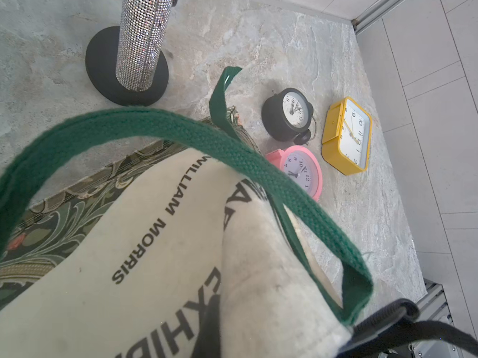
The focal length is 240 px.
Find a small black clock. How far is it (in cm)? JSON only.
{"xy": [288, 108], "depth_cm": 45.0}
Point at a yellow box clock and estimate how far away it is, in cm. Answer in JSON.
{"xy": [345, 151], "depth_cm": 49.7}
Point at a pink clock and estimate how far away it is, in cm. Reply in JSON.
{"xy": [295, 160], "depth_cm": 44.9}
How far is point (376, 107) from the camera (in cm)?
69.2
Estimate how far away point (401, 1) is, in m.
0.619
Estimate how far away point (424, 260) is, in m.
0.638
